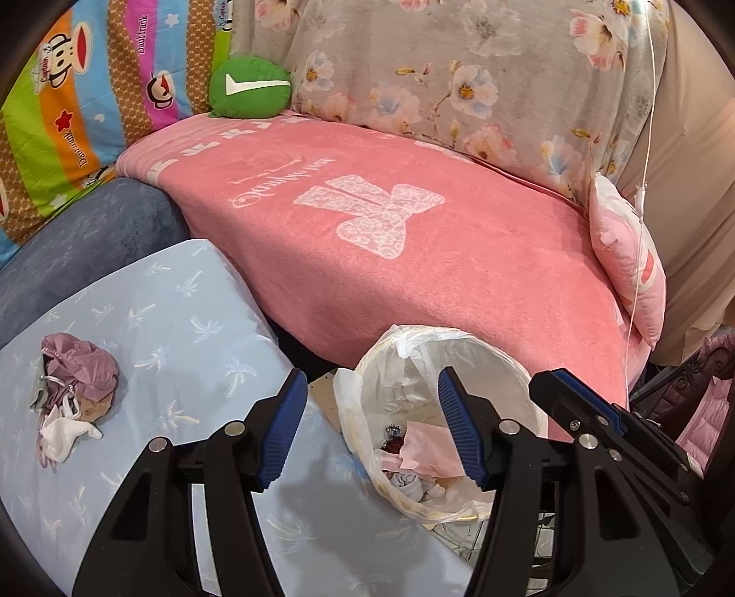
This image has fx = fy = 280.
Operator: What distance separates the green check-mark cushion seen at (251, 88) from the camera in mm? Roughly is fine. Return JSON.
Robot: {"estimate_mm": 794}
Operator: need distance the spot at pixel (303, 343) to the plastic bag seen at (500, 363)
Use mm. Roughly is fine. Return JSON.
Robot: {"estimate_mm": 357}
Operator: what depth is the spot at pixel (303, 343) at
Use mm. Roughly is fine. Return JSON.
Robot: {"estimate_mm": 532}
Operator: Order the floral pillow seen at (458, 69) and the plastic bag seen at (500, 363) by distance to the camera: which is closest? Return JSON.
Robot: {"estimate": "plastic bag"}
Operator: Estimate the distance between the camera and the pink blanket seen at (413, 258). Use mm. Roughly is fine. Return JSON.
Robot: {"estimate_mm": 412}
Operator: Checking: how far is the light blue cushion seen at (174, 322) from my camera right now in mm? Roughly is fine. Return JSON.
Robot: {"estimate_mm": 311}
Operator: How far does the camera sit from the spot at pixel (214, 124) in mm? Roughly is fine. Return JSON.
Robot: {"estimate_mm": 758}
